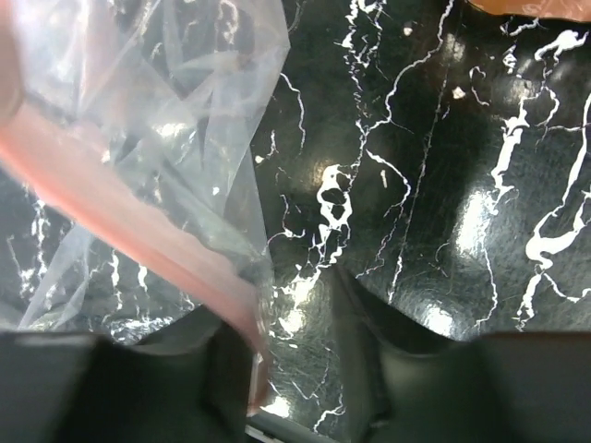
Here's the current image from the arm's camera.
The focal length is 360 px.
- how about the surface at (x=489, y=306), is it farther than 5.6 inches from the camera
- Yes.
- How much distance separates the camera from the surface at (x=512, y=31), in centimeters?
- About 19.7 centimeters.
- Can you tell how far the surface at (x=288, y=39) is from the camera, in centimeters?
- About 24.4 centimeters.
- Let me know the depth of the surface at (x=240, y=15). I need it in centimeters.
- About 25.2 centimeters.
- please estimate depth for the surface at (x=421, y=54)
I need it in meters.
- About 0.215 meters.
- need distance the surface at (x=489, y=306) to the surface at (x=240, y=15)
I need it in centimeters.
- About 25.5 centimeters.
